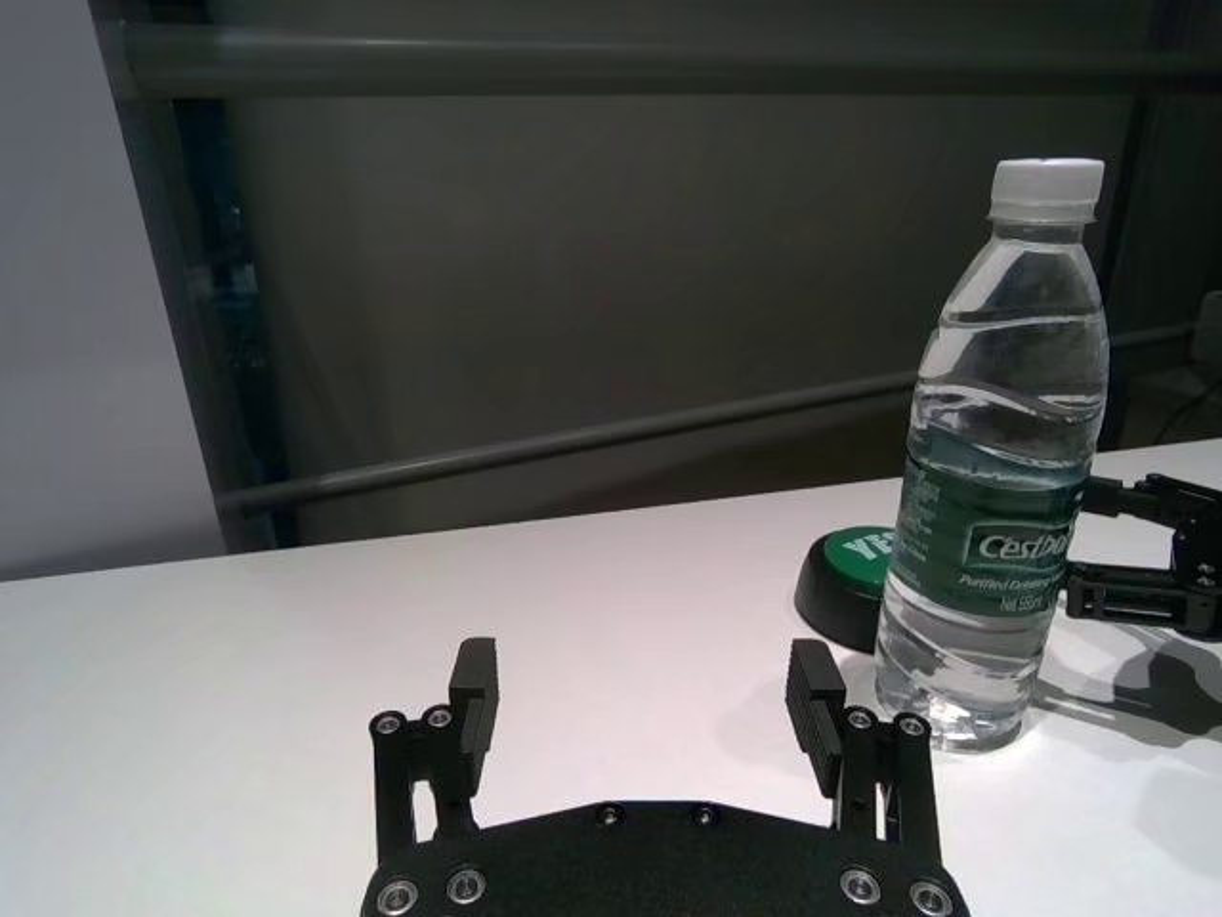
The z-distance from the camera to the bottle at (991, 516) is 27.8 cm.
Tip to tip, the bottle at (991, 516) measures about 23.7 cm.
